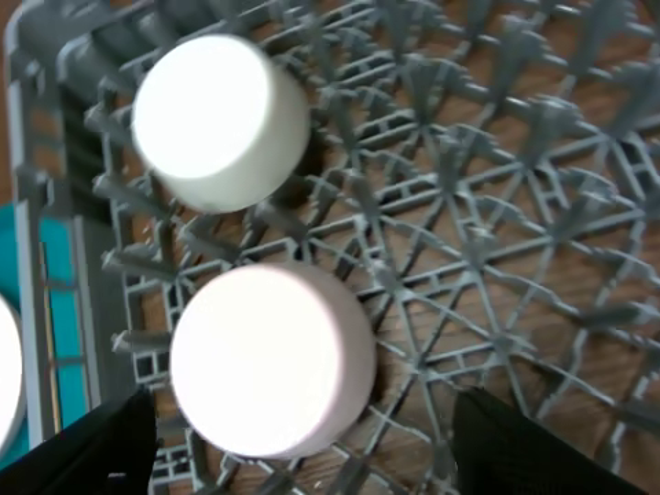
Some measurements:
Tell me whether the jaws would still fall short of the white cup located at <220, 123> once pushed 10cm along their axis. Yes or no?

yes

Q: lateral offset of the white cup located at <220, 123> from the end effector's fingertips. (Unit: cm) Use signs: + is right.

-5.1

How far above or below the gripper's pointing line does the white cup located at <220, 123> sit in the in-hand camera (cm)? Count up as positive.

2.7

